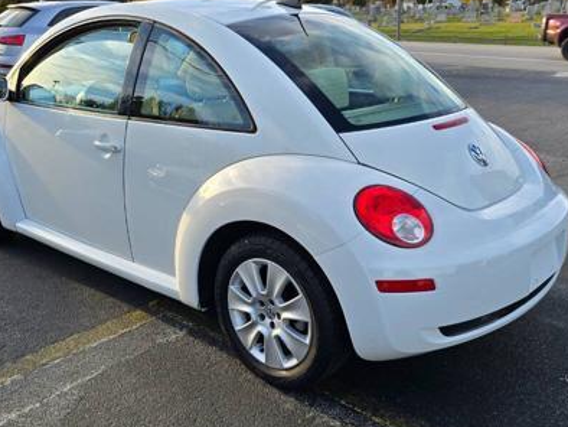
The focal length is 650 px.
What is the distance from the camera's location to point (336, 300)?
258 cm

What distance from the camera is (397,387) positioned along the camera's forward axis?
2.94 m

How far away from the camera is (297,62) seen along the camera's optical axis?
2.96 m

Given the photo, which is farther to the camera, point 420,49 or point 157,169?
point 420,49

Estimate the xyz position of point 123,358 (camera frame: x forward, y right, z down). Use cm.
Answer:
(316, -77, 70)

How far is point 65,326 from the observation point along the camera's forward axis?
348 centimetres

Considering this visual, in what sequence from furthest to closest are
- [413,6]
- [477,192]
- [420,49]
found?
[413,6] → [420,49] → [477,192]

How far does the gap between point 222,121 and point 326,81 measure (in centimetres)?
50

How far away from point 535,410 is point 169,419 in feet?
4.99

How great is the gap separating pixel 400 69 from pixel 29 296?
2.46m

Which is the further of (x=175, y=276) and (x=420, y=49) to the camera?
(x=420, y=49)

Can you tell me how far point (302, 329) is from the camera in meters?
2.73

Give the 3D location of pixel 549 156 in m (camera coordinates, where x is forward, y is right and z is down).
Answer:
(7.32, 2.98, -0.64)

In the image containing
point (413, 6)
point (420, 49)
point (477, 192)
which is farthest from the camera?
point (413, 6)

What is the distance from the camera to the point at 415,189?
2568 millimetres

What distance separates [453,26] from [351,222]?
47240 mm

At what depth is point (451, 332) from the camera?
2552 millimetres

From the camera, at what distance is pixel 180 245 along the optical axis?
9.93ft

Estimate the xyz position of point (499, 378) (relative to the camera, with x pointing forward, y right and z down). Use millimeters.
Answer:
(2979, 980, 750)

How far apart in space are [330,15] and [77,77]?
4.79 ft

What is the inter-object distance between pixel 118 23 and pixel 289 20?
2.92 feet

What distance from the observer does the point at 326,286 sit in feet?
8.46
